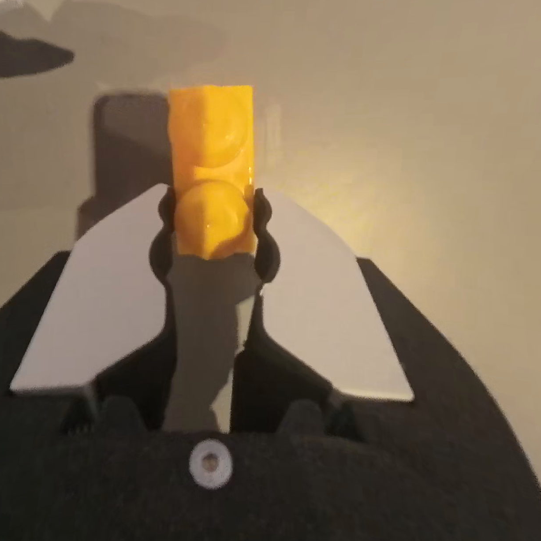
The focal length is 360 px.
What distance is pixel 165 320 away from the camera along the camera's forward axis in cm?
7.5

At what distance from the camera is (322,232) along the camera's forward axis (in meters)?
0.11

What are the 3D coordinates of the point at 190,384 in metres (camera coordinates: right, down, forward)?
(-0.054, 0.072, 0.238)

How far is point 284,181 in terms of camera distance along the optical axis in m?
0.21

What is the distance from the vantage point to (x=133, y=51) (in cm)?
18.2

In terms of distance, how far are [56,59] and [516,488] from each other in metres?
0.25

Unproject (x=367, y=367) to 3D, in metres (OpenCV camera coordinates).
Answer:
(0.017, 0.017, 0.074)

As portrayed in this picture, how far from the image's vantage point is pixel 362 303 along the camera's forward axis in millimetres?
86

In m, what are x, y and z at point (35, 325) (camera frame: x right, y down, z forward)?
(-0.048, 0.011, 0.069)

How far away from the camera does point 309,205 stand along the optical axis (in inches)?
8.47

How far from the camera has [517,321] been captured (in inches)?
9.56

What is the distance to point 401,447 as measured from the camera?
2.51 inches

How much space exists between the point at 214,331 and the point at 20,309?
0.16 m

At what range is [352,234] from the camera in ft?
0.73
